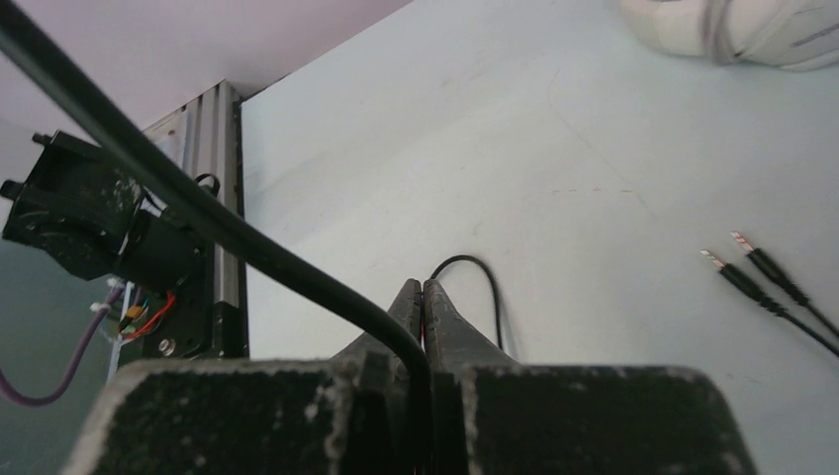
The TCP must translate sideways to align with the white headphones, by 8 inches to the right.
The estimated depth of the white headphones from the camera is 10 inches.
